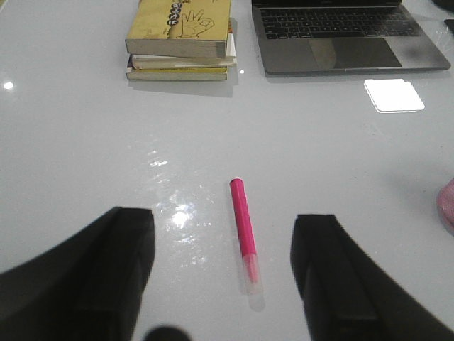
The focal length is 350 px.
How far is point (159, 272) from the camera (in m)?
0.35
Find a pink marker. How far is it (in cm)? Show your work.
Location: (237, 185)
Edge pixels: (236, 177), (255, 293)
Apparent size = √((255 - 236)² + (293 - 177)²) = 118 px
Physical size ≈ 12.7 cm
Depth = focal length · physical size / apparent size = 350 · 12.7 / 118 = 37.7 cm
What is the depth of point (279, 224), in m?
0.38
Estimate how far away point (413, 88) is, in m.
0.54
